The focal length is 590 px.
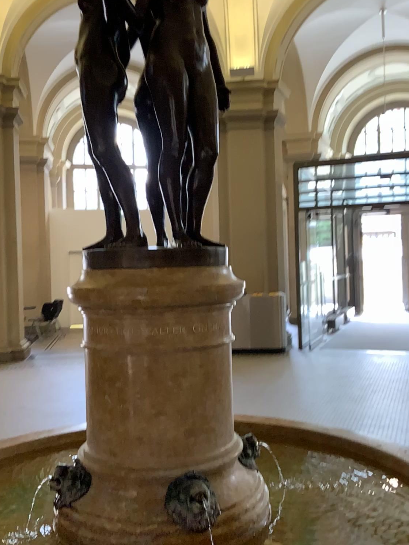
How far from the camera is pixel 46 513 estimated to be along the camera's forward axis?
6.88 ft

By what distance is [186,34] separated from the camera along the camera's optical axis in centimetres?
162

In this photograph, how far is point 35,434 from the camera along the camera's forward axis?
8.30ft

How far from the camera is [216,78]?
5.78ft

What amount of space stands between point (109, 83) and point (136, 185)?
0.30 m

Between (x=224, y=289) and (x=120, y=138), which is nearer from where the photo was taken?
(x=224, y=289)

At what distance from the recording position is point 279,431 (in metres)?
2.38

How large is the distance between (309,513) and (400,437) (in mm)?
747

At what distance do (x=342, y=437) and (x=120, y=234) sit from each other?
1243mm

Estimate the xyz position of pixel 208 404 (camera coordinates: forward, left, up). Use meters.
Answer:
(1.66, -0.01, -0.37)

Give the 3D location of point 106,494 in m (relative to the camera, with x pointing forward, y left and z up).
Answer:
(1.60, 0.26, -0.60)

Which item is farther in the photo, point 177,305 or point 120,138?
point 120,138

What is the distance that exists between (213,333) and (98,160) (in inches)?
23.6

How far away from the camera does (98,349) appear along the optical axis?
1633 millimetres

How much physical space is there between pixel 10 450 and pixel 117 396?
1.03m

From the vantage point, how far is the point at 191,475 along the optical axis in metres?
1.59

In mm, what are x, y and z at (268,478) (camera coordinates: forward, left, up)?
(1835, -200, -642)

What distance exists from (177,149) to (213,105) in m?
0.19

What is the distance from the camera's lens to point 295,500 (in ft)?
6.19

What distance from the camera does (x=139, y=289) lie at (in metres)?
1.55
